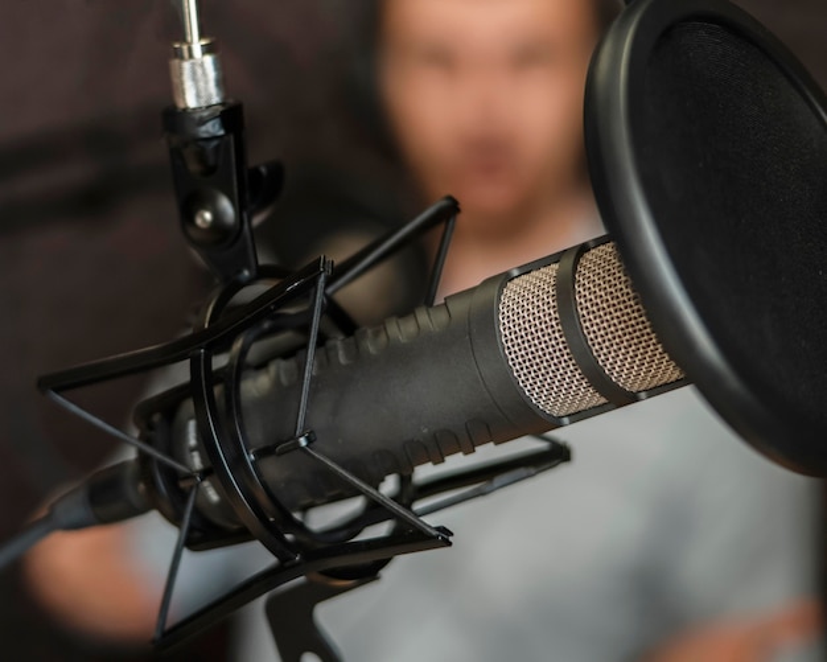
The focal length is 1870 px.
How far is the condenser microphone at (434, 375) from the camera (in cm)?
61.8
